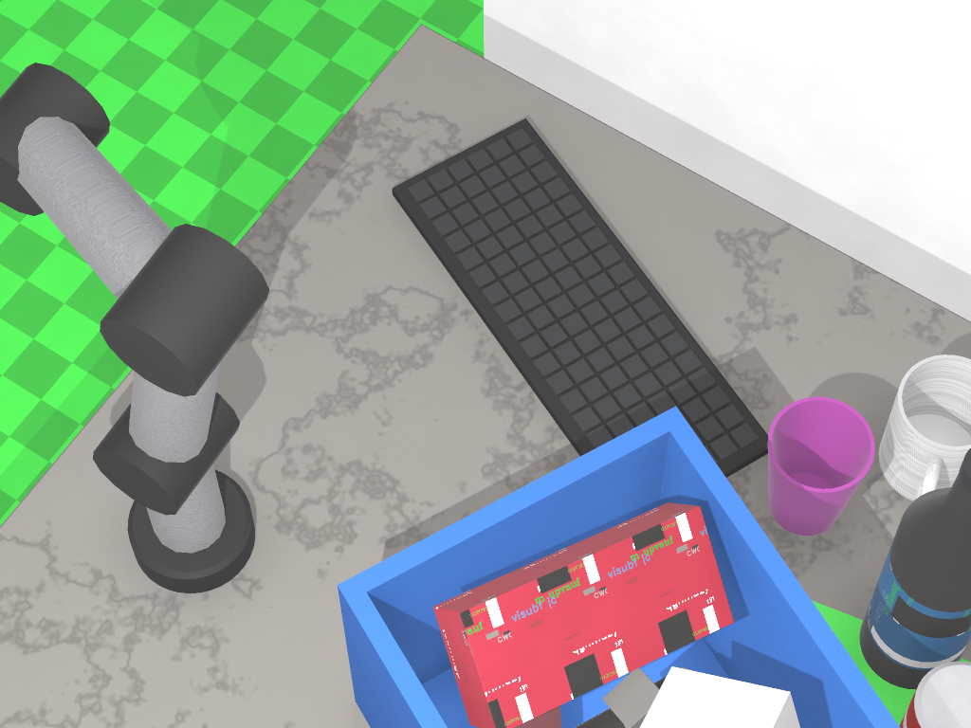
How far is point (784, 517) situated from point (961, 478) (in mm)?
290

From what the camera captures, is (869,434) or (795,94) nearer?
(869,434)

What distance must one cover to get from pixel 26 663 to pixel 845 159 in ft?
2.65

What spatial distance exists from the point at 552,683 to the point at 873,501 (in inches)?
15.81

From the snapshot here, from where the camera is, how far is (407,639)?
1592 mm

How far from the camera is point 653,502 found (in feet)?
5.36

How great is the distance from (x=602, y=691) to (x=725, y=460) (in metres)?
0.21

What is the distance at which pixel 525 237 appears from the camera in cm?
185.1

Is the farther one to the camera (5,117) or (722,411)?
(722,411)

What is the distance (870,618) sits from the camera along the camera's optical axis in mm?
1654

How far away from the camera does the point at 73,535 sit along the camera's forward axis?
1744 millimetres

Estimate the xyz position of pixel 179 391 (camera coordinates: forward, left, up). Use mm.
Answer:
(1383, 185, -17)

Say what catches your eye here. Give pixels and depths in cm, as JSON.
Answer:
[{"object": "mug", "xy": [934, 416], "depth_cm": 178.5}, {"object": "cup", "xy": [815, 460], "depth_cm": 174.6}]

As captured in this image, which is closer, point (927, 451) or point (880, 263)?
point (927, 451)

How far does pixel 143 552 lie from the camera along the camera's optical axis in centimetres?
169.9

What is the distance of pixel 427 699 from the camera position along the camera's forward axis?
1.45 meters

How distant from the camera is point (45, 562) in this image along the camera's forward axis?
5.687 ft

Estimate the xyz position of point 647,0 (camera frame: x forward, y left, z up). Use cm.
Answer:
(195.2, -13.8, 31.0)
